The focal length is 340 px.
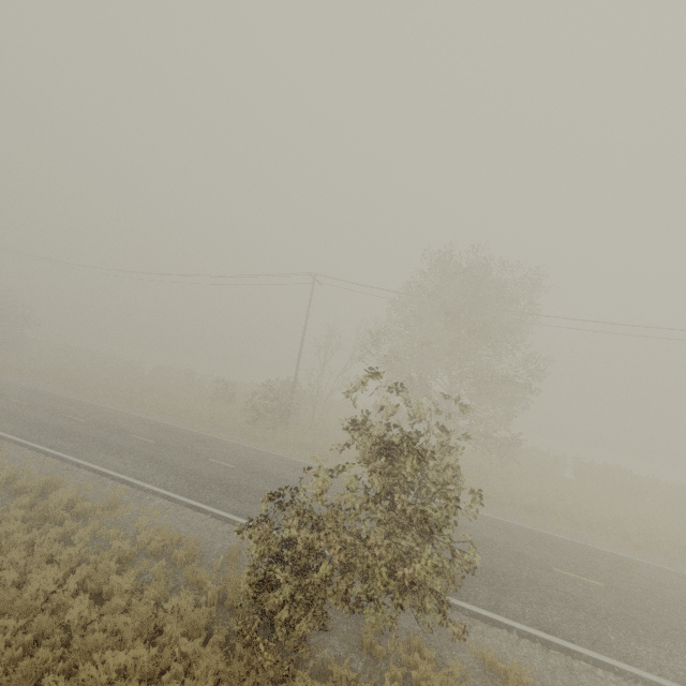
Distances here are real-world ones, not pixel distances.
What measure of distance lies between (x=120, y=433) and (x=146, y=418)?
13.4 feet

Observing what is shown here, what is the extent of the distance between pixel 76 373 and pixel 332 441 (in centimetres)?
2656

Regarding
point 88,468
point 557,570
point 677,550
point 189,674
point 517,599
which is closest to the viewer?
point 189,674

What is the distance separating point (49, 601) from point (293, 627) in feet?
18.5

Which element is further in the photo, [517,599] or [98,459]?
[98,459]

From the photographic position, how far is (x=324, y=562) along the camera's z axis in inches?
240

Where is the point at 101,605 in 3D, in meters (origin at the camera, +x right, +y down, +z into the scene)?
(-5.67, 6.14, 8.04)

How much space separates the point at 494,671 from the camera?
25.5ft

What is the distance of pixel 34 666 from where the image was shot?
609 centimetres

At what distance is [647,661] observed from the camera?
8578mm

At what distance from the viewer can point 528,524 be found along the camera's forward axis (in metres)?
16.1

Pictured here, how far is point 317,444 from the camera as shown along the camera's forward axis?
22.4 meters

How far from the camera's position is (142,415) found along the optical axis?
23562 millimetres

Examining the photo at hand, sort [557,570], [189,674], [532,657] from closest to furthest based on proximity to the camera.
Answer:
[189,674]
[532,657]
[557,570]

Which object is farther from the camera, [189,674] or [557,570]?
[557,570]

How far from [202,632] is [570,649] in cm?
899

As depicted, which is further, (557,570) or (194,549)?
(557,570)

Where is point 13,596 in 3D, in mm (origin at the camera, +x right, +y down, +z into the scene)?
(-7098, 5459, 7387)

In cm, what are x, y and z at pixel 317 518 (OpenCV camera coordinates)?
(-51, 354, 694)

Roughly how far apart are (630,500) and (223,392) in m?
31.7

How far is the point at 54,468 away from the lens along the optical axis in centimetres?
1389

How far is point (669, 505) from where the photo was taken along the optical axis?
2203 centimetres
